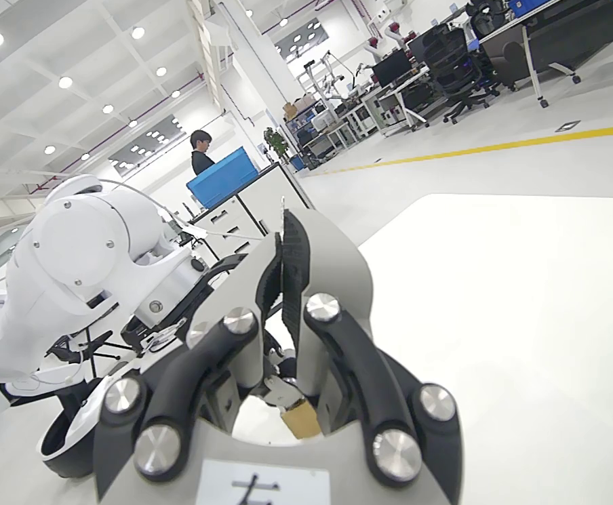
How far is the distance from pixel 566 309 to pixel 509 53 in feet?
13.324

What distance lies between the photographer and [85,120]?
5.364 meters

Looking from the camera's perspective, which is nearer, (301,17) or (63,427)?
(63,427)

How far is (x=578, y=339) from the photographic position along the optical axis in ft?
0.901

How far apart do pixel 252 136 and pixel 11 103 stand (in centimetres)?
420.6

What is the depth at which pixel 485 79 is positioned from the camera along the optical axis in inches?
158.22

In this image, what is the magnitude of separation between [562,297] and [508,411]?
0.124 meters

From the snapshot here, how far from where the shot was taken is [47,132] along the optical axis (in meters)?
4.931

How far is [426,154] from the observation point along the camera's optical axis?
3641 mm

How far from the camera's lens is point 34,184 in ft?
19.459

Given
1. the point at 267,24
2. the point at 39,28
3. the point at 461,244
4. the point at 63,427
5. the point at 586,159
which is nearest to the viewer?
the point at 461,244

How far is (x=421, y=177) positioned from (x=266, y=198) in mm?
1542

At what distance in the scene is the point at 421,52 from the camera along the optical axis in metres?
4.150

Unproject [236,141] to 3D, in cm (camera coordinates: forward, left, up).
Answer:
(676.4, 144.0, 243.6)

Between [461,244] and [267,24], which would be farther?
[267,24]

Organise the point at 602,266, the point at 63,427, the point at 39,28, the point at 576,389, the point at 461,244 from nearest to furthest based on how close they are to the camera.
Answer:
the point at 576,389 < the point at 602,266 < the point at 461,244 < the point at 63,427 < the point at 39,28

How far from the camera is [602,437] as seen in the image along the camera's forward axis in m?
0.211

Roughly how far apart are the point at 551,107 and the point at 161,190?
6.169 metres

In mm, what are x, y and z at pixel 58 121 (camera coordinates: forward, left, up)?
(4892, 4276, 2284)

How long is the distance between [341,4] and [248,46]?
115.13 inches

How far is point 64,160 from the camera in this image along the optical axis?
19.627 feet

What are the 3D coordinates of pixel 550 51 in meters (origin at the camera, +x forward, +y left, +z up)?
(2.636, -1.995, 1.629)

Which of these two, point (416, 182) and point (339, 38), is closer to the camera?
point (416, 182)
